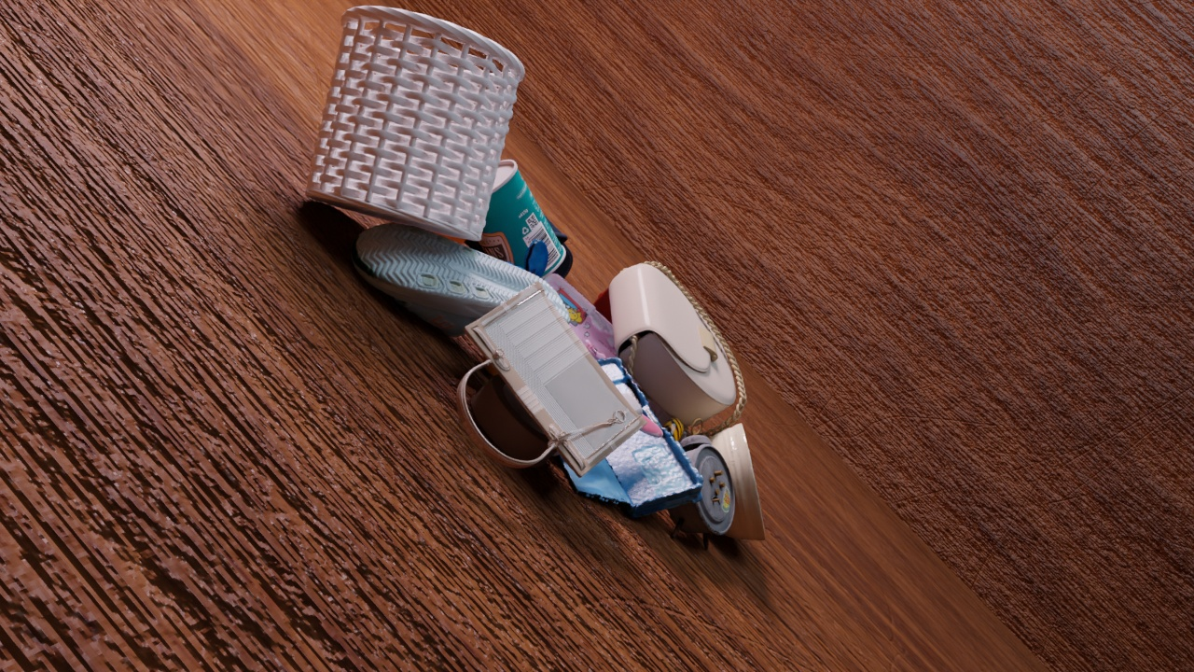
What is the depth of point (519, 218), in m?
1.11
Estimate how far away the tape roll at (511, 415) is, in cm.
81.7
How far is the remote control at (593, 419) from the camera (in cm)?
89.9
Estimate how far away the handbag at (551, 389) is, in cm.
76.6
